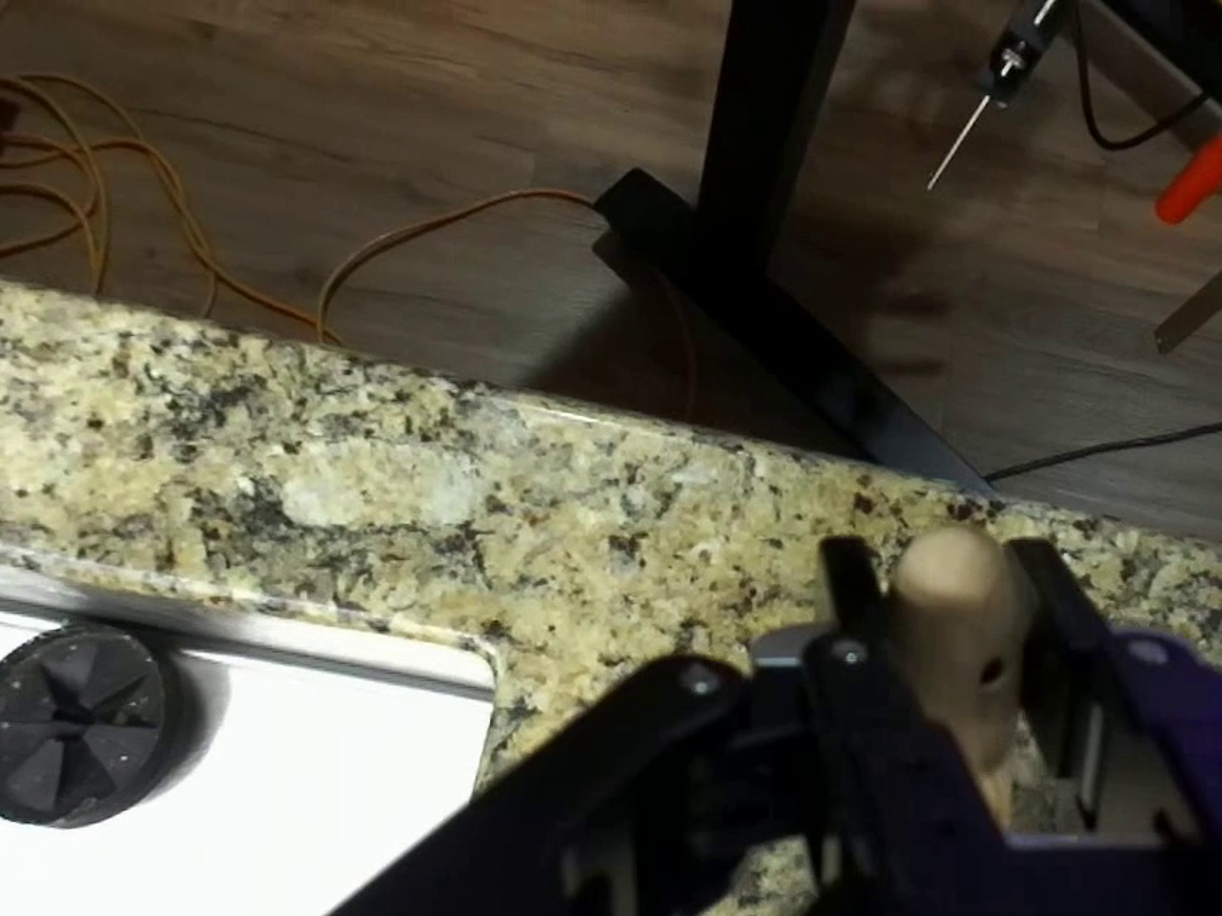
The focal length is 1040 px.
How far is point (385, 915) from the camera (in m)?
0.088
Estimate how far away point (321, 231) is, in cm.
125.0
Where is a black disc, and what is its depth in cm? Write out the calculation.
Pixel: (63, 725)
Edges: (69, 626), (76, 827)
Apparent span = √((76 − 69)² + (827 − 626)²) = 201 px
Real span ≈ 8.6 cm
Depth = focal length × real span / apparent span = 1040 × 8.6 / 201 = 44.5 cm
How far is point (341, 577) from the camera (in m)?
0.339
